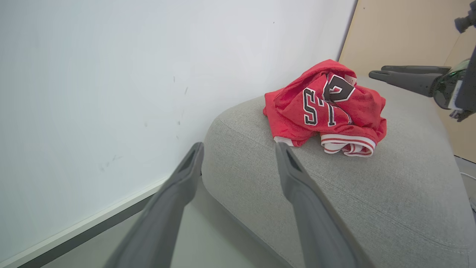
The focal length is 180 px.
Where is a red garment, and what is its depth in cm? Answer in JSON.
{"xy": [324, 105], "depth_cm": 29.9}
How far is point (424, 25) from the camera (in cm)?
87.6
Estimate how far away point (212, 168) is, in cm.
45.2
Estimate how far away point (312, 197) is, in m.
0.080
